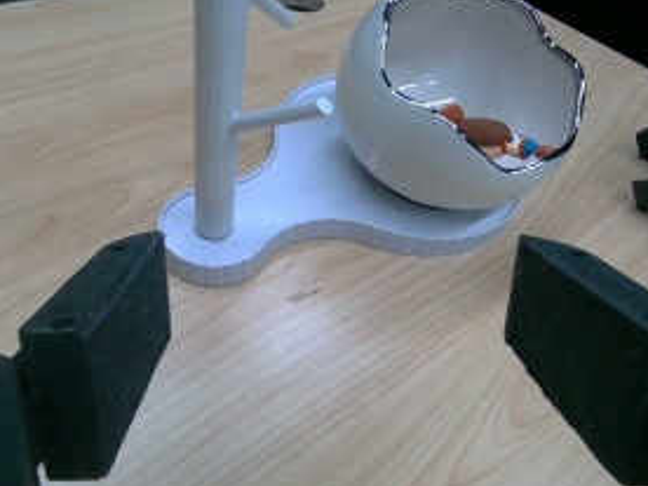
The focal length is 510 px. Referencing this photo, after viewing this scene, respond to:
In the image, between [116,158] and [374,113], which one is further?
[116,158]

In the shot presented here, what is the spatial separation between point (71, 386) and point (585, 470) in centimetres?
24.2

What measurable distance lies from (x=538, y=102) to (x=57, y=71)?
12.61 inches

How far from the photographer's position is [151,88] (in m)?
0.353

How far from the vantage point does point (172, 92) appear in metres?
0.355

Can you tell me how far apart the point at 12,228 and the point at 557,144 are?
0.970 feet

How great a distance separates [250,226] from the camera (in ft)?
0.888

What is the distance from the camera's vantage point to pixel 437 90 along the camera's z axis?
33.8 cm

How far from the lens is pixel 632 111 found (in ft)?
1.517

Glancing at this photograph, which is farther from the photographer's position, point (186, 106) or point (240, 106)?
point (186, 106)

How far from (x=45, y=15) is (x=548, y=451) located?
1.482 feet

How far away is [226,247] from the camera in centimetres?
25.8

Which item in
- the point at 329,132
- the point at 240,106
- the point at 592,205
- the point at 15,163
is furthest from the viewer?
the point at 592,205

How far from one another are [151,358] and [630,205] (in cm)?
37.9

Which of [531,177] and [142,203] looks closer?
[531,177]

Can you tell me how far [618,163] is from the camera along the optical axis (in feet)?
1.327

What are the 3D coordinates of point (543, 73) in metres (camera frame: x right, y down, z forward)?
(0.129, -0.100, 0.309)

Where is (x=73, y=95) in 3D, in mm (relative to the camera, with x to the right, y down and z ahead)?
(-170, -101, 333)

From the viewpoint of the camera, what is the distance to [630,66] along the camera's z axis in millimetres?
522

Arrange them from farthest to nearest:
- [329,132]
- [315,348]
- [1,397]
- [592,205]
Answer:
[592,205], [329,132], [315,348], [1,397]

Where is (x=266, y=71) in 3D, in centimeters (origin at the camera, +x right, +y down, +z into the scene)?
(-4.6, -13.4, 39.5)

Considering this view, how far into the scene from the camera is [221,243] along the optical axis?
10.23 inches

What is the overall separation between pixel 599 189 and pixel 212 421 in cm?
31.5
